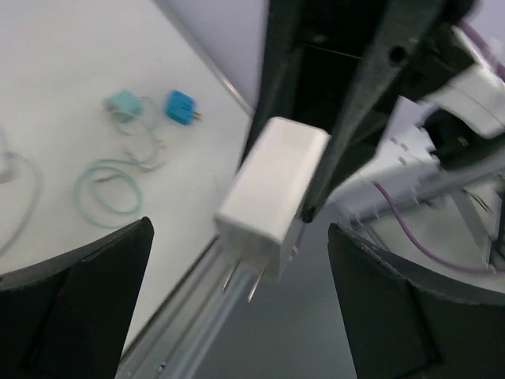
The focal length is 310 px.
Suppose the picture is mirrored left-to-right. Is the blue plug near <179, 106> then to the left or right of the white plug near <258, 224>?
Right.
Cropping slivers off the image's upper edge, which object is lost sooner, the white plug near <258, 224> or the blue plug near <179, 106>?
The blue plug.
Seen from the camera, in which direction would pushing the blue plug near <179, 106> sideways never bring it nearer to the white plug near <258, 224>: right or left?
Left.
